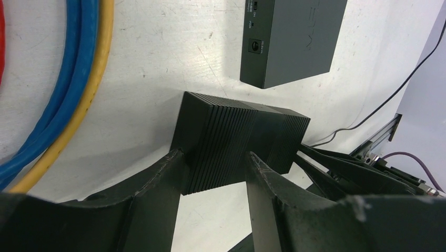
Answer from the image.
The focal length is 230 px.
Centering the tool tip on the flat device box located at 294,36 calls for a sideways translation of 2 inches to the right.
The axial distance from the jaws to the flat device box located at 294,36 is 3 inches.
